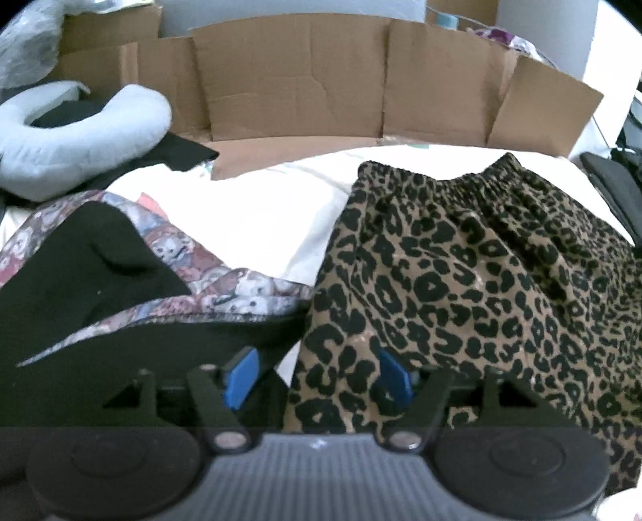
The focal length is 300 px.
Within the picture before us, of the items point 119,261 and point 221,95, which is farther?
point 221,95

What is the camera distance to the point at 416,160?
1.248 feet

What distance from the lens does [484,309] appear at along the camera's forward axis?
8.65 inches

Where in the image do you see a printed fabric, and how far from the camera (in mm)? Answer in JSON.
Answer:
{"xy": [225, 289], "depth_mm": 205}

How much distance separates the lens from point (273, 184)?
0.33 metres

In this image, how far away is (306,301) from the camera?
0.21m

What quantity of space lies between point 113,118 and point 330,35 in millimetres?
309

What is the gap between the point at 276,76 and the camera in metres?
0.39

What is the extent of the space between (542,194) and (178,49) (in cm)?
57.1

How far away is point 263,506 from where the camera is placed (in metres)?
0.04

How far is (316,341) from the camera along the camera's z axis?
0.561 feet

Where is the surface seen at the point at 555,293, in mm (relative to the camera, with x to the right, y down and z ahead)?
(232, 28, 223)

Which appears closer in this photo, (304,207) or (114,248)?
(114,248)

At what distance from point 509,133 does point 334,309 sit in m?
0.51

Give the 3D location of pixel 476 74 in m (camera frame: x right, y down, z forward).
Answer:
(0.253, -0.310, 0.365)

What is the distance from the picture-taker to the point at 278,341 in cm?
20.1

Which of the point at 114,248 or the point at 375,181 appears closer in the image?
the point at 114,248

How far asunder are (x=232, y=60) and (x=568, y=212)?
0.53 m
